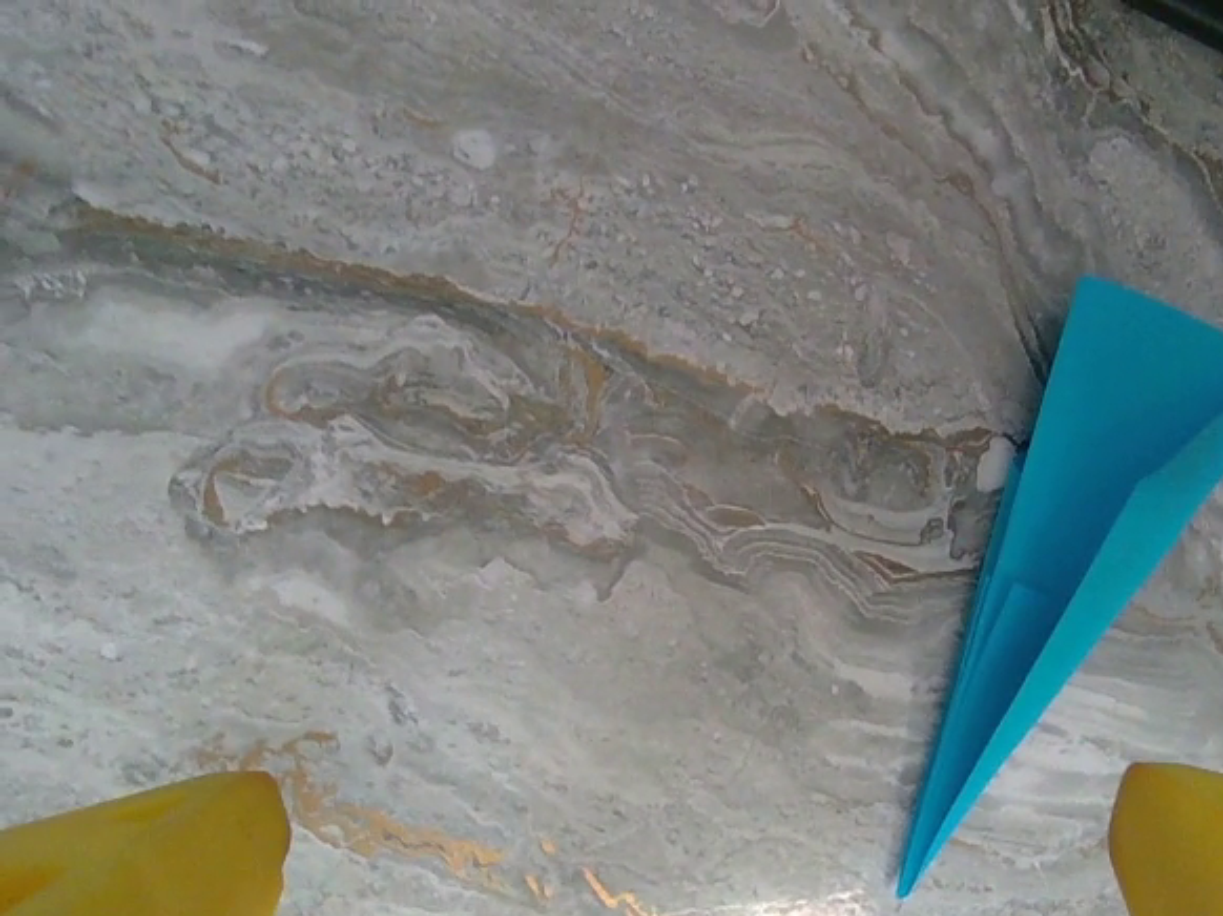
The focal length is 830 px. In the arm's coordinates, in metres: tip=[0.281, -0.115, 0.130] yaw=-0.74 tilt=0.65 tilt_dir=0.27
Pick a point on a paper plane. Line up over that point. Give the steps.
Paper plane: pixel (1156, 400)
Going straight down, the gripper lands at: (516, 690)
Gap right in the picture ≈ 0.198 m
Gap up in the picture ≈ 0.083 m
Picture right, in the arm's axes = (cos(yaw), sin(yaw)) = (cos(-0.74), sin(-0.74)) = (0.738, -0.674)
Picture up, in the arm's axes = (-sin(yaw), cos(yaw)) = (0.674, 0.738)
Move = gap right × picture right + gap up × picture up = 0.198 × (0.738, -0.674) + 0.083 × (0.674, 0.738) = (0.202, -0.072) m
New position = tip + move = (0.281, -0.115) + (0.202, -0.072) = (0.483, -0.187) m
Distance to move = √(0.202² + (-0.072)²) = 0.214 m
Lined up before moving (within 0.02 m)? 0.214 ≥ 0.02, so no
